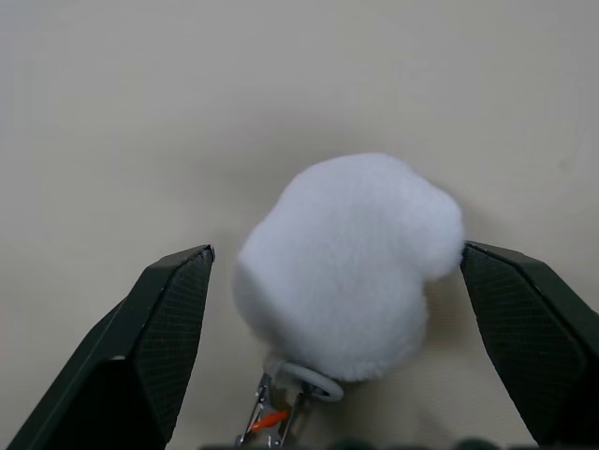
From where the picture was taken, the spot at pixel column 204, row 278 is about 3.4 inches away.
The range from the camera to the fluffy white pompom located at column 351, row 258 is 3.7 inches.
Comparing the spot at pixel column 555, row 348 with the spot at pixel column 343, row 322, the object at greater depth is the spot at pixel column 343, row 322.
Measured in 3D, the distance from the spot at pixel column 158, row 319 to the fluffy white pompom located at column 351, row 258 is 1.9 inches.
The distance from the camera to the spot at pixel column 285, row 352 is 3.5 inches.
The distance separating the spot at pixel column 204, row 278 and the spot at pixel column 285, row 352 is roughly 1.0 inches.
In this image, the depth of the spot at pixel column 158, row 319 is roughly 2.6 inches.
